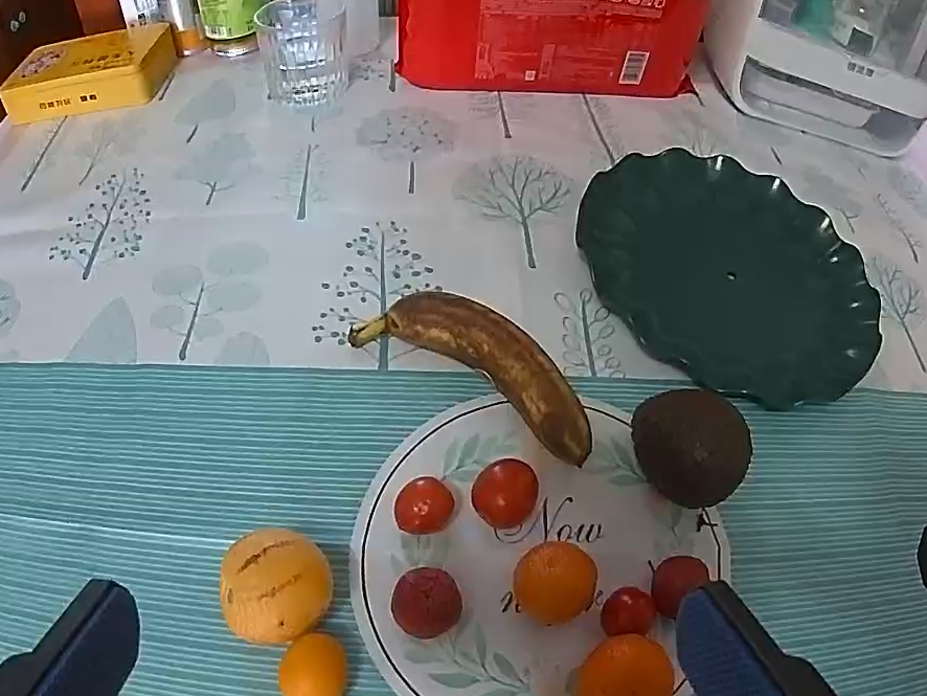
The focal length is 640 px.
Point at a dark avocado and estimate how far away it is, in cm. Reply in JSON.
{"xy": [692, 439], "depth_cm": 30.0}
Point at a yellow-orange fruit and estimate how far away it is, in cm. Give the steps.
Location: (273, 576)
Edges: (220, 586), (332, 586)
Apparent span = 332 - 220 = 112 px
Actual span ≈ 5.1 cm
Depth = focal length · actual span / apparent span = 640 · 5.1 / 112 = 29.1 cm
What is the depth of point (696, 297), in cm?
40.5
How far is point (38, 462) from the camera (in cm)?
35.5
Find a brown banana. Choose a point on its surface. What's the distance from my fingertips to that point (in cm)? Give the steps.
Where the fingertips would meet: at (399, 572), depth ≈ 13.1 cm
Brown banana: at (465, 331), depth ≈ 36.3 cm
Forward = object depth - fingertip depth = 36.3 - 13.1 = 23.2 cm
Right of the fingertips ≈ 3.7 cm
Down from the fingertips ≈ -7.6 cm
Total distance = √(forward² + right² + down²) = √(23.2² + 3.7² + (-7.6)²) = 24.7 cm
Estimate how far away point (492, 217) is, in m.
0.456
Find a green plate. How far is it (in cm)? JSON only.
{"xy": [738, 283], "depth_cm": 41.2}
